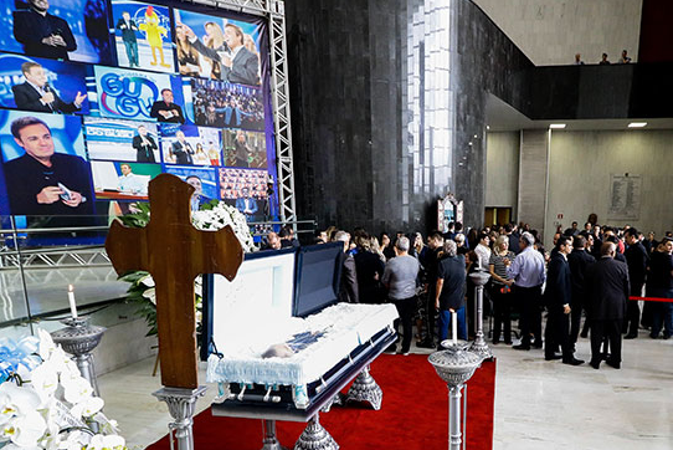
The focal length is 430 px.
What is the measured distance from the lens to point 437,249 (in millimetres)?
6231

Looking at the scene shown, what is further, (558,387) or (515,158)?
(515,158)

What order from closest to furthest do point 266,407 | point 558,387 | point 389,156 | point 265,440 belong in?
point 266,407 < point 265,440 < point 558,387 < point 389,156

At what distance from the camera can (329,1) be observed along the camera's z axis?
9781 millimetres

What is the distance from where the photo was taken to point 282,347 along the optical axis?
267cm

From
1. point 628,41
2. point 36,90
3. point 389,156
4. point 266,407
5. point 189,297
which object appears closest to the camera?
point 189,297

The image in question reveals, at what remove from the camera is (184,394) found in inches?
58.6

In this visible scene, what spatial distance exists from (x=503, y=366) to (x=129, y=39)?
863cm

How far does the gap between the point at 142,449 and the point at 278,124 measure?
312 inches

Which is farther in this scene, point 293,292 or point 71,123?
point 71,123

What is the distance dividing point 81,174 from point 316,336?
684 cm

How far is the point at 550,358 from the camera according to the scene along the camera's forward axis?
18.1 ft

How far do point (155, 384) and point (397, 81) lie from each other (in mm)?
8185

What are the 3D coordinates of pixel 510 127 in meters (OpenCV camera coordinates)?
(6.84, -3.81, 16.76)

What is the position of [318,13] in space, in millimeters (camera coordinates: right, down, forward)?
(-410, -4858, 9920)

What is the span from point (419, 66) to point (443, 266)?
6.46m

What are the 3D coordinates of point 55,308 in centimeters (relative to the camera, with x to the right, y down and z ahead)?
(-298, 89, 454)

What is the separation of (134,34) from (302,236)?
17.1 ft

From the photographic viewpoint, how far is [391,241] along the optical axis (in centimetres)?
1026

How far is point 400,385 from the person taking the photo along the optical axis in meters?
4.71

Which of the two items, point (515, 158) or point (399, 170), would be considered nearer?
point (399, 170)

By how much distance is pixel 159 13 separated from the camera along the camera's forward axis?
8629mm

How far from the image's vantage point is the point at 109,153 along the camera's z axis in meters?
8.15
